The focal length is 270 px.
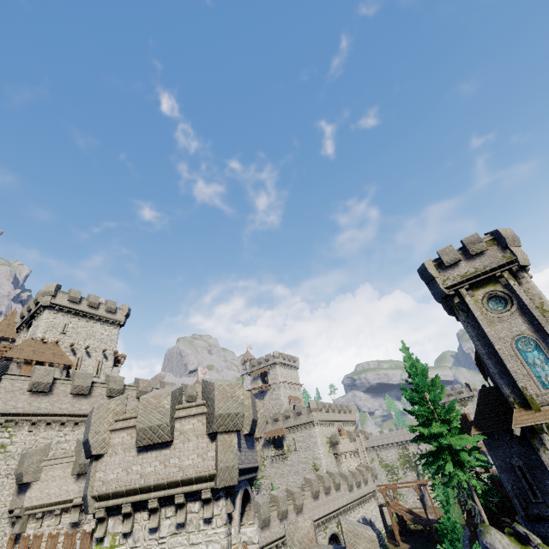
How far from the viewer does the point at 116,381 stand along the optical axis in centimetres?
2688

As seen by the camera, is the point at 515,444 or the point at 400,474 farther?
the point at 400,474

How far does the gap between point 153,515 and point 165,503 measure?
0.50 meters

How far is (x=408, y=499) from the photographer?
69062 millimetres

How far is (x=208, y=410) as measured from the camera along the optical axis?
11.2m

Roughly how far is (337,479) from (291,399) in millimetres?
31796

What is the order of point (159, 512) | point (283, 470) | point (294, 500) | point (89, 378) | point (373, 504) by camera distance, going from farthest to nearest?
point (283, 470) → point (373, 504) → point (294, 500) → point (89, 378) → point (159, 512)

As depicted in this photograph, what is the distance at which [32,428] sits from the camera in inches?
837

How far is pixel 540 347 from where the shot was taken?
20.3 metres

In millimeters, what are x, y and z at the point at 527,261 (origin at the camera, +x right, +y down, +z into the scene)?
(20923, -1101, 22734)

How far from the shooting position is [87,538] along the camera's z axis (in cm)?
1327

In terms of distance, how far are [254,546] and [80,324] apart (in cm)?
3792

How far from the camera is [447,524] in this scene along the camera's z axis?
40.1 feet

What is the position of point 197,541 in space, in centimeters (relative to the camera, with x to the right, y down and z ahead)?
(-267, 930, 955)

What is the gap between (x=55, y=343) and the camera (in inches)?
1379

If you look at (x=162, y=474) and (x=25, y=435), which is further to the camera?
(x=25, y=435)

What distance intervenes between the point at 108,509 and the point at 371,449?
8599cm

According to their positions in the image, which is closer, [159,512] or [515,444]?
[159,512]

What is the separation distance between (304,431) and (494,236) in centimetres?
4920

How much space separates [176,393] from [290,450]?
54449mm

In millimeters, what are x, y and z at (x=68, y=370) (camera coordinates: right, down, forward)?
(-25905, 12010, 34469)

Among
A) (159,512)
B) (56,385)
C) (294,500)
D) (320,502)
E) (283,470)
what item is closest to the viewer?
(159,512)

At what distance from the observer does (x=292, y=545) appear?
40.9 feet
